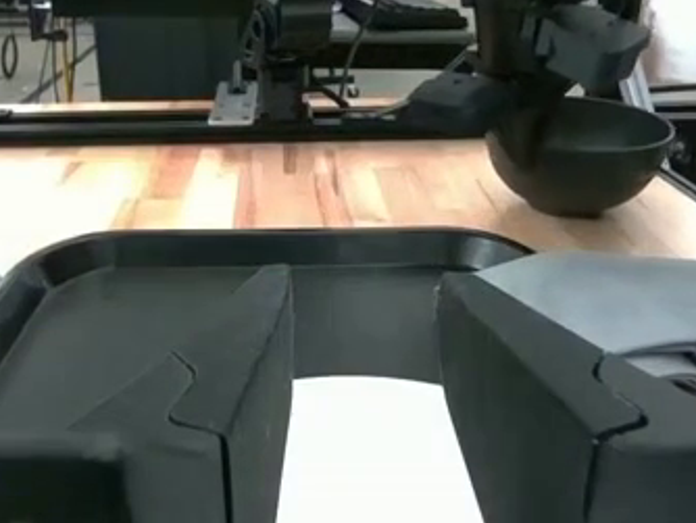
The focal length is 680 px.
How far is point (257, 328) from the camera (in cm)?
8.1
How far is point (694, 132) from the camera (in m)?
0.75
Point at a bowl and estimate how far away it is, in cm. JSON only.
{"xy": [578, 161], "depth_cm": 49.6}
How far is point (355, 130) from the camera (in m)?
0.74
